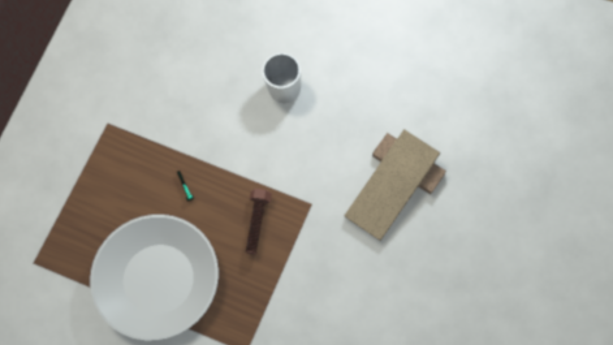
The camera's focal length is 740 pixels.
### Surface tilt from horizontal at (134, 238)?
34°

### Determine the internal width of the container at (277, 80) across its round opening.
47 millimeters

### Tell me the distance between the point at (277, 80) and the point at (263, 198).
181 millimeters

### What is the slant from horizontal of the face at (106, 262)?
36°

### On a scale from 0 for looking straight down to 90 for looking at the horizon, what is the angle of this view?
19°

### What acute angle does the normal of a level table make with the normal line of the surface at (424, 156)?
9°

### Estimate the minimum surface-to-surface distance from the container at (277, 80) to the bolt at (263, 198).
133 millimeters

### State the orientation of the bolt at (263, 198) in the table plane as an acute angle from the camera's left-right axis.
81°

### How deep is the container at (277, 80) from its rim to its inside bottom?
51 millimeters

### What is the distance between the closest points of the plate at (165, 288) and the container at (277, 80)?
209 millimeters

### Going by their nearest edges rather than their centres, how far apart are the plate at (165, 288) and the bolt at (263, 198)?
38 millimeters

